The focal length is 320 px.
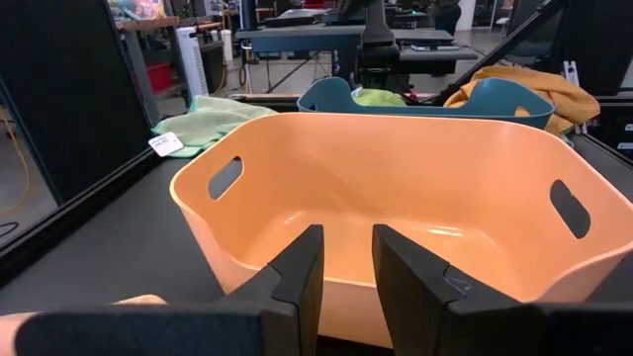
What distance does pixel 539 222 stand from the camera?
0.253 m

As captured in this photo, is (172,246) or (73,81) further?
(73,81)

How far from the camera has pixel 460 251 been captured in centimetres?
31.3

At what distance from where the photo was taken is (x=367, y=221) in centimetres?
36.1

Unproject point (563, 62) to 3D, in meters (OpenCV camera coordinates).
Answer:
(0.483, -0.234, 0.626)

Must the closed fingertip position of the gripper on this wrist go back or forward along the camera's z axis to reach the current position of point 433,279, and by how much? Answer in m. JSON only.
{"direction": "back", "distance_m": 0.042}

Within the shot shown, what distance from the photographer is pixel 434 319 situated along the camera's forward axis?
0.061 m

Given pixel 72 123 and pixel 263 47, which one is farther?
pixel 72 123

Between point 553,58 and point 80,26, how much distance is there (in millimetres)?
1765

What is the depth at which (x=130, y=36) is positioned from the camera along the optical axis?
8.011 feet

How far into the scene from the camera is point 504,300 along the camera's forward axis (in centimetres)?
6.0

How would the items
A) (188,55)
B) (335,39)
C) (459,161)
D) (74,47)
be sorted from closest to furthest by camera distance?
(459,161) < (335,39) < (74,47) < (188,55)

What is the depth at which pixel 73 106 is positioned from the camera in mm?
1464

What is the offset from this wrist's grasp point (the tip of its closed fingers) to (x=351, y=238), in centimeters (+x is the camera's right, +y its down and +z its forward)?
(2.4, 4.2, 22.9)

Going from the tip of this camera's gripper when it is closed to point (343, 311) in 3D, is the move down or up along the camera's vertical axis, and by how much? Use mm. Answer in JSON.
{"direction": "down", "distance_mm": 61}

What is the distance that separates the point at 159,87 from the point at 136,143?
1472 millimetres

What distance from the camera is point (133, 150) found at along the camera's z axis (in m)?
1.718

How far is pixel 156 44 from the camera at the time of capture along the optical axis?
295.5cm

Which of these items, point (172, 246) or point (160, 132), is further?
point (160, 132)

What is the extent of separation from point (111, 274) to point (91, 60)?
1575 mm

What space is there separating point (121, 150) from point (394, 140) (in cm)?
176.6

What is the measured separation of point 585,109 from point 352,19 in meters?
0.887

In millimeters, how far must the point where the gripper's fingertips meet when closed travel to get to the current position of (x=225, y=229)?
192

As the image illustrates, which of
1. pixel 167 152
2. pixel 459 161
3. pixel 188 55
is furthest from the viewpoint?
pixel 188 55

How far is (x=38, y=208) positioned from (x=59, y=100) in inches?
45.11

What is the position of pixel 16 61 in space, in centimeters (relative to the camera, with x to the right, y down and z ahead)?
(-121.7, -48.0, 127.6)

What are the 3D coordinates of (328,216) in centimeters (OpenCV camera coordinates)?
(1.1, 4.0, 37.1)
